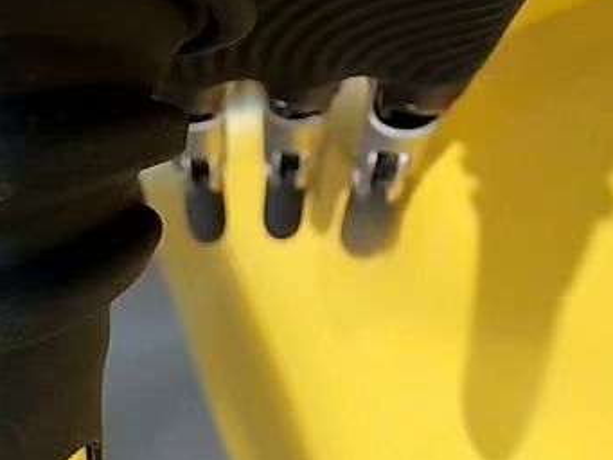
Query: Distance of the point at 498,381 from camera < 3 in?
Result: No
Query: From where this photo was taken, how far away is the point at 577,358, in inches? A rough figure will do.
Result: ~5 in
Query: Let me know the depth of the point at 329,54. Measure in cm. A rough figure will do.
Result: ~9 cm
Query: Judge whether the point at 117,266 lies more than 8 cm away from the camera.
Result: No
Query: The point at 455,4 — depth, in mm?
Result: ~84 mm
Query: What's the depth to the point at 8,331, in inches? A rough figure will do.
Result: ~2 in
